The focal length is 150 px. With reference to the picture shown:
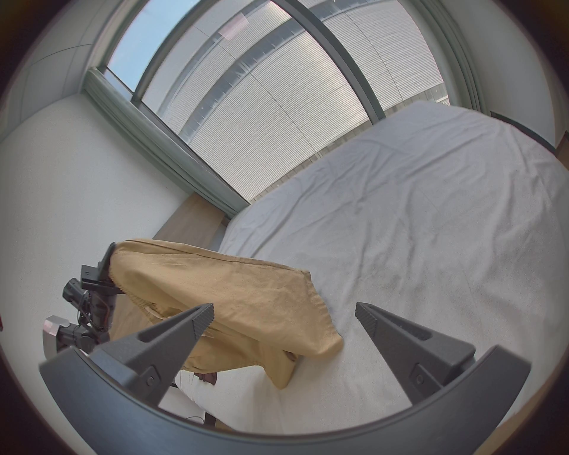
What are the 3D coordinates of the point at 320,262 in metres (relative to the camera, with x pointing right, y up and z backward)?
(0.118, -0.113, -0.482)

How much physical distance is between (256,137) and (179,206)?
0.928 m

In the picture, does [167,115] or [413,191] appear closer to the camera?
[413,191]

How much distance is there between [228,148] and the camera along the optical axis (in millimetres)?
1203

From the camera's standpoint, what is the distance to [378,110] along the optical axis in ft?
2.633

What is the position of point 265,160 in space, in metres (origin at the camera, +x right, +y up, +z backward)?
(-0.154, 0.573, -1.257)

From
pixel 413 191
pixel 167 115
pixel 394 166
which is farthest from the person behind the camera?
pixel 167 115

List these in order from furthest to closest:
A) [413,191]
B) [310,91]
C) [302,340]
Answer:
1. [310,91]
2. [413,191]
3. [302,340]

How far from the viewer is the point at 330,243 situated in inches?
19.80

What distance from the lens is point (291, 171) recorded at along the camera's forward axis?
1.300 metres

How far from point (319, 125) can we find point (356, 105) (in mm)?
340

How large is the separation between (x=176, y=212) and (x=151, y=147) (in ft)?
2.185

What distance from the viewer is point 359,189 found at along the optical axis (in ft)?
1.864

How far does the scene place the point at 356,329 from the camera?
28.6 centimetres

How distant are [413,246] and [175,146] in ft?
5.363

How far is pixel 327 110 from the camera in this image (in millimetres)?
964

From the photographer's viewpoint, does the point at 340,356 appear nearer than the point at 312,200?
Yes

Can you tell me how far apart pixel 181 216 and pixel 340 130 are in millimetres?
1479

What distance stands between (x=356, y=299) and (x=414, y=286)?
139 mm

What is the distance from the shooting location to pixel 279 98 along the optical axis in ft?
3.064

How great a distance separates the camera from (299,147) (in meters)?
1.163

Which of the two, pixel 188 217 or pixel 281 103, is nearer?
pixel 281 103

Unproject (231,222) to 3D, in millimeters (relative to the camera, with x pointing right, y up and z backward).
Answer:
(-521, 46, -1486)
